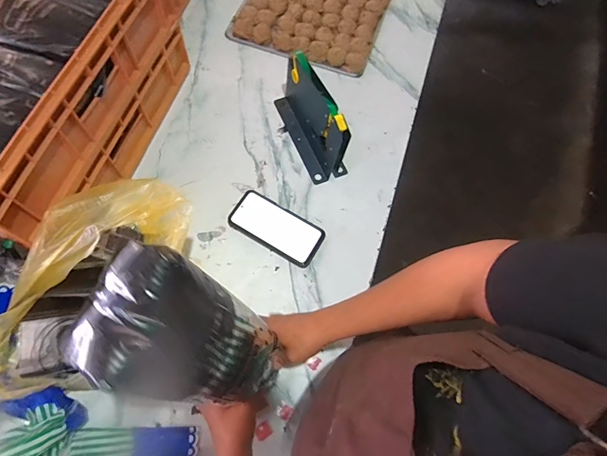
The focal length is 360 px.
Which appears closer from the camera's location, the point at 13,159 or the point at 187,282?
the point at 187,282

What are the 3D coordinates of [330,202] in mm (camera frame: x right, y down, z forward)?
(48, -48, 688)

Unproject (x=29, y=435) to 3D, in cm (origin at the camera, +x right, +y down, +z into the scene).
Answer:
(-33.2, 25.0, 40.6)

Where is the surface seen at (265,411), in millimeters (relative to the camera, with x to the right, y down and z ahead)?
(-60, 280, 541)

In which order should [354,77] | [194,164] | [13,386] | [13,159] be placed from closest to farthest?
[13,159] → [13,386] → [194,164] → [354,77]

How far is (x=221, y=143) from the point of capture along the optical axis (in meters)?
0.711

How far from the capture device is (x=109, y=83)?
1.762 feet

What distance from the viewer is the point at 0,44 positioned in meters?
0.462

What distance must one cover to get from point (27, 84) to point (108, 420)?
1.598ft

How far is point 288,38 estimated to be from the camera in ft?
2.689

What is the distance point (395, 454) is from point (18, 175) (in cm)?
49.2

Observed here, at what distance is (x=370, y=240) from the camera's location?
66.6 centimetres

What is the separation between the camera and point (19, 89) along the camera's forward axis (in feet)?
1.453

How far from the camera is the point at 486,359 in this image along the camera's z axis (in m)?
0.254

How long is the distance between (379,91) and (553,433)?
2.370ft

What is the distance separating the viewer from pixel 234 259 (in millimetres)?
626

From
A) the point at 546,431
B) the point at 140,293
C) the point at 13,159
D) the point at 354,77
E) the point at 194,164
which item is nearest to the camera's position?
the point at 546,431

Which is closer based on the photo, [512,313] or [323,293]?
[512,313]

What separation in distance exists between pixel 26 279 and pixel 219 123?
44.3 centimetres

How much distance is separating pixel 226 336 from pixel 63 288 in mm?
326

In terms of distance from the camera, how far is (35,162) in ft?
1.422

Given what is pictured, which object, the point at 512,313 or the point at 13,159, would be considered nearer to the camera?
the point at 512,313

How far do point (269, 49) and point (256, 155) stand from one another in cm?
28.3
